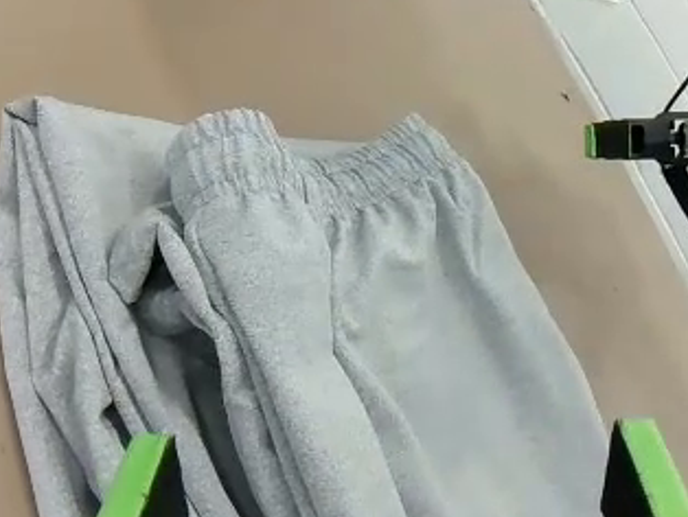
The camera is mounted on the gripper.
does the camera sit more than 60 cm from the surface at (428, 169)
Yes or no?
No.
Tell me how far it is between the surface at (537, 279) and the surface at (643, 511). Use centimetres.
About 48.3 cm.
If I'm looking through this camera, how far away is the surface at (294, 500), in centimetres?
About 26.0 cm.
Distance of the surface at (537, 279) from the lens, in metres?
About 0.584 m.
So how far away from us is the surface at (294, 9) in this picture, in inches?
About 19.7 in.
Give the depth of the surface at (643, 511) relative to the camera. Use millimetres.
About 111 mm.
